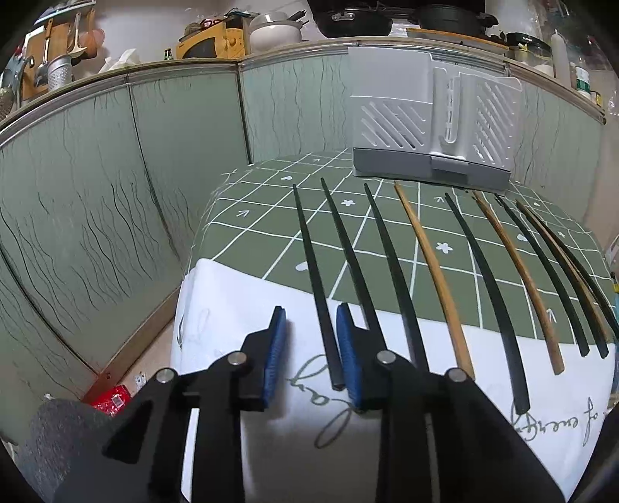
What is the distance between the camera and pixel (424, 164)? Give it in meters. 0.265 m
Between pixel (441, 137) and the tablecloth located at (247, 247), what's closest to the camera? the tablecloth located at (247, 247)
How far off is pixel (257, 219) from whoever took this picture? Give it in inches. 8.9 in
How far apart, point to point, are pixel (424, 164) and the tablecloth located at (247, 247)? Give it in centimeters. 24.0 cm
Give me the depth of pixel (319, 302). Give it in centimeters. 14.1 cm
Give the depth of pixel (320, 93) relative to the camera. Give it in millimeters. 625 mm
